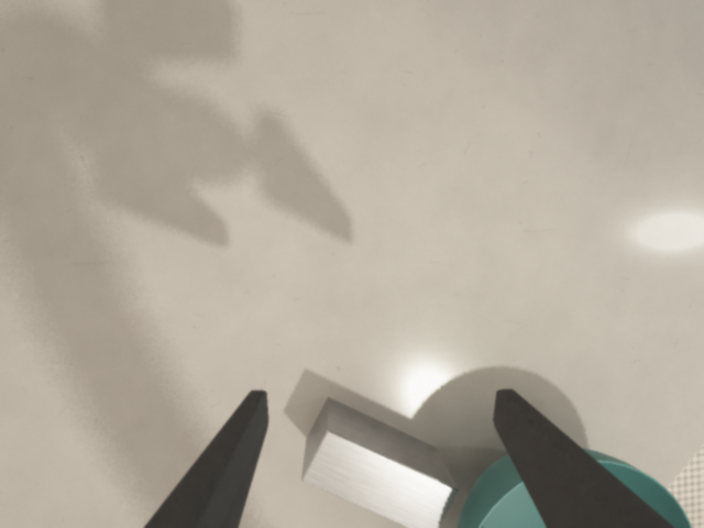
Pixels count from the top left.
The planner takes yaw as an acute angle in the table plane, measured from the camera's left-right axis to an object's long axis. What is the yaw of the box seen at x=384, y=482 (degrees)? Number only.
27

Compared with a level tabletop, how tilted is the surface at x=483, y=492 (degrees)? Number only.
71

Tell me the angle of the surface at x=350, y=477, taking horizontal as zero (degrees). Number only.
0

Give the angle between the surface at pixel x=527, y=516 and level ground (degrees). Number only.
0

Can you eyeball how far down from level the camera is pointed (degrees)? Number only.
85

